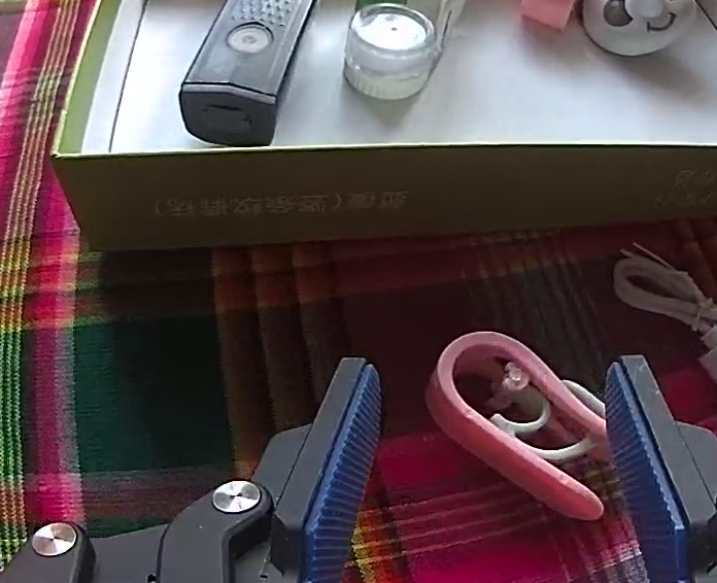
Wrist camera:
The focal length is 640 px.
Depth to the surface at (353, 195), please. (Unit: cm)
14.4
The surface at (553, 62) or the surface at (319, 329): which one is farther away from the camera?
surface at (553, 62)
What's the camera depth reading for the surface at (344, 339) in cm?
15.1
